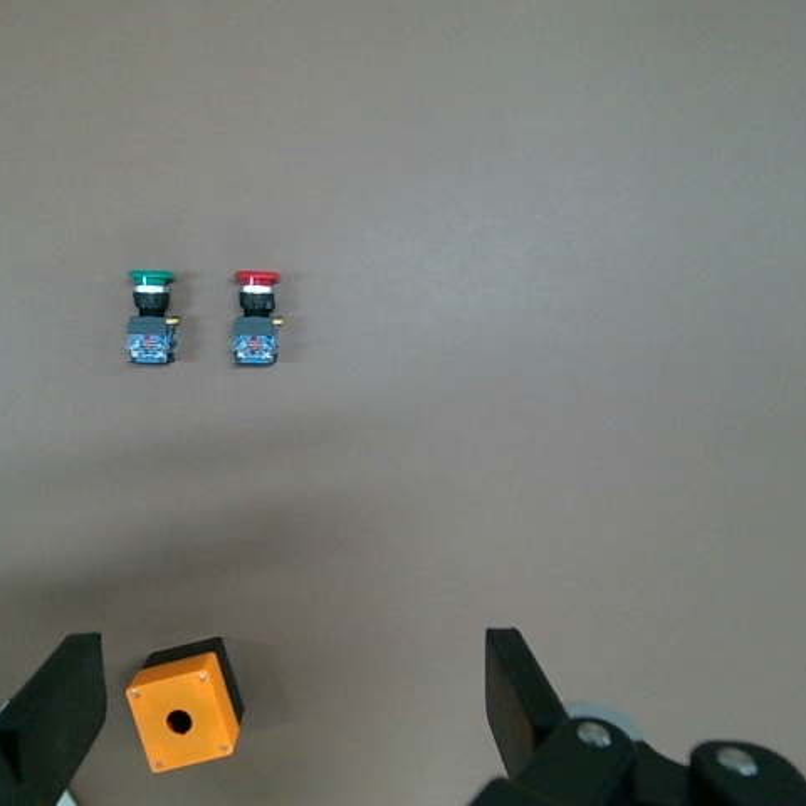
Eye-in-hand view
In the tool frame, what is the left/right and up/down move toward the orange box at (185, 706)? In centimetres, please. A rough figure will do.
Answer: 11 centimetres left, 23 centimetres down
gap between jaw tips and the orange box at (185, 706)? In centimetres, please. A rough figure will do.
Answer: 44 centimetres
